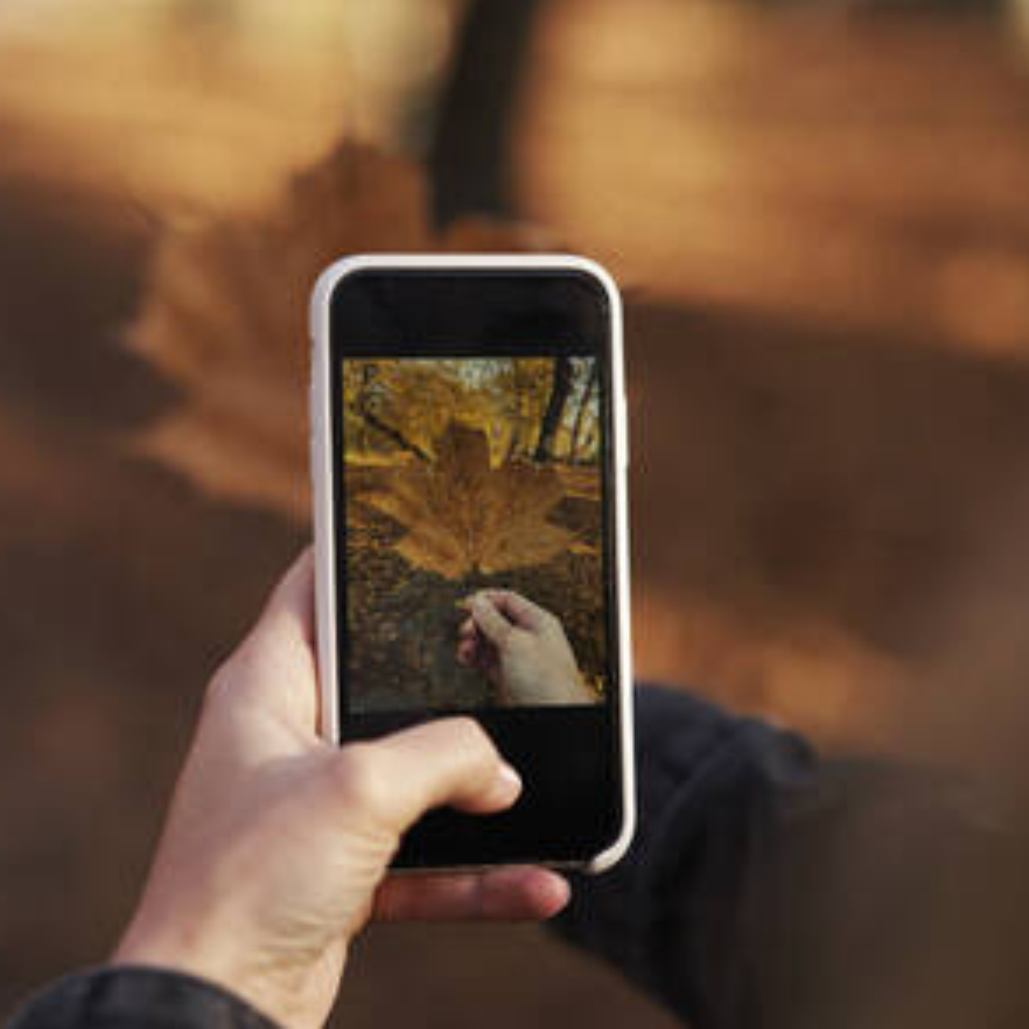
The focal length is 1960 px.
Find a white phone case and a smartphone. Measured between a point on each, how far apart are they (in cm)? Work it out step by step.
White phone case: pixel (327, 491), depth ≈ 45.8 cm
Smartphone: pixel (481, 537), depth ≈ 45.7 cm
Difference across the image ≈ 3.7 cm
Depth difference = 45.8 − 45.7 = 0.1 cm
Straight-line distance = √(difference across the image² + depth difference²) = √(3.7² + 0.1²) = 3.7 cm
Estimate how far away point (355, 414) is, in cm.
46.0
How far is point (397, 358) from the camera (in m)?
0.462
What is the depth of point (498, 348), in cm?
46.4
